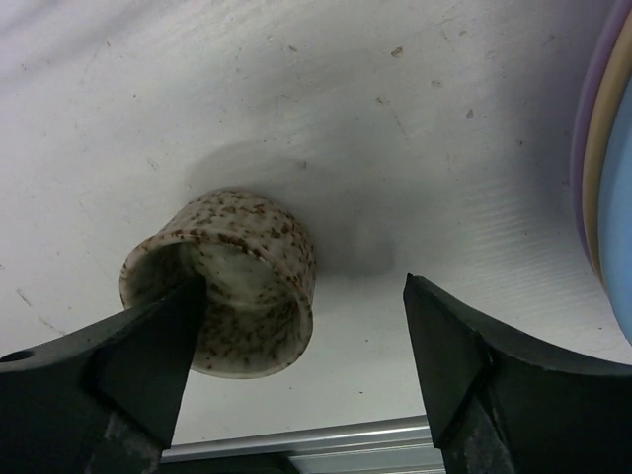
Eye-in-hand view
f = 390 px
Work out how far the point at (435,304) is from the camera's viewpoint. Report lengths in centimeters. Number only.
12.6
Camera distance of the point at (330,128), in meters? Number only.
0.137
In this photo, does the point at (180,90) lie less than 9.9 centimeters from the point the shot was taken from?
Nope
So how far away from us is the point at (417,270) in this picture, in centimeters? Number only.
16.5
